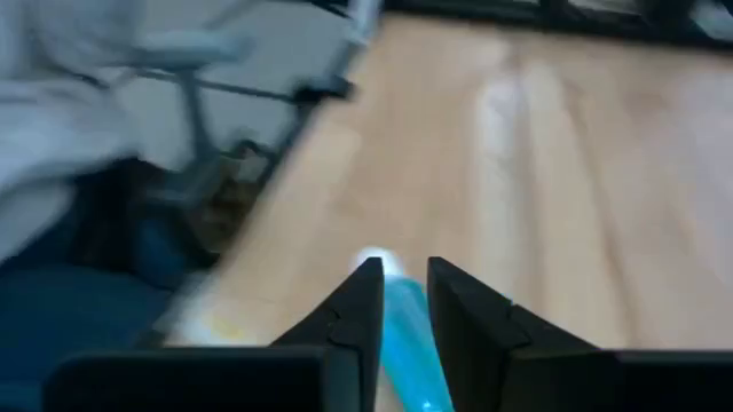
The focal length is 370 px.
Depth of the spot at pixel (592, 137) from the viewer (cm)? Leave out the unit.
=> 31.4
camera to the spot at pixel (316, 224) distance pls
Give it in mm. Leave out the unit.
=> 237
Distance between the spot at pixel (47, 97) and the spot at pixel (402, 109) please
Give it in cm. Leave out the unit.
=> 44.2
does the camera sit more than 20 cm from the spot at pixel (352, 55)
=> yes
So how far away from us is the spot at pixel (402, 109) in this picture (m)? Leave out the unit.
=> 0.337
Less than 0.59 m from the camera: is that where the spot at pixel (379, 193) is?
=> yes
